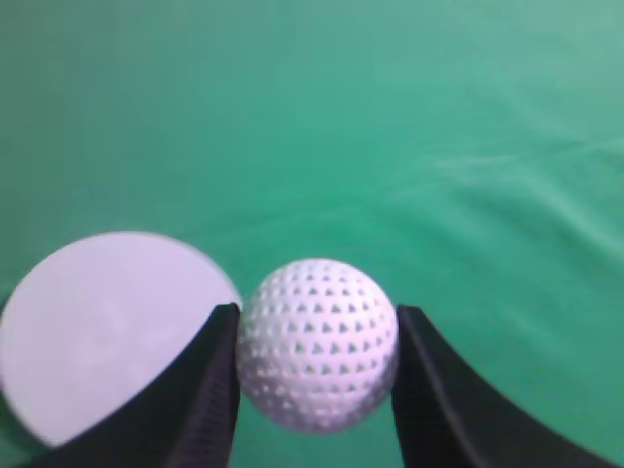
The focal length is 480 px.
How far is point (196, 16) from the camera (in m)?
0.27
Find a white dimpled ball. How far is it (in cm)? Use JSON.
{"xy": [317, 344], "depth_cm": 10.1}
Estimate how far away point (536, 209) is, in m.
0.27
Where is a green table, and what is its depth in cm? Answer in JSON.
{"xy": [390, 146], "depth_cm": 26.8}
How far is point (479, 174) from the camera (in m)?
0.27
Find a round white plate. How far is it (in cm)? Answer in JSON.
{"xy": [92, 331], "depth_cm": 24.5}
